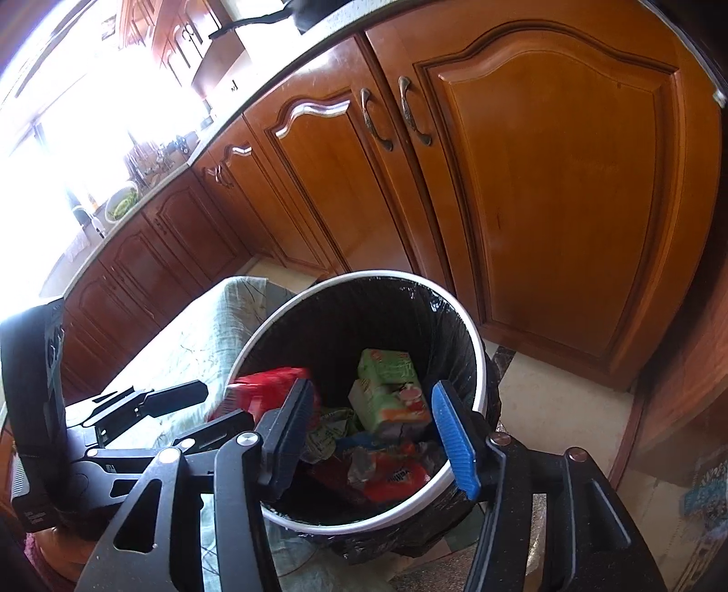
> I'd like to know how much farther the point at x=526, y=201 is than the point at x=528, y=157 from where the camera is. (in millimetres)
52
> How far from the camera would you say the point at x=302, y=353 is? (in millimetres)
259
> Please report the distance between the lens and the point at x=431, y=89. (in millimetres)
276
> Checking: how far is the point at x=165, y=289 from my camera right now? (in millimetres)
1236
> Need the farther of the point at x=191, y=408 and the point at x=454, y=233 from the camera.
point at x=454, y=233
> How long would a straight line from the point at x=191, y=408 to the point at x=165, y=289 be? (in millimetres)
1377
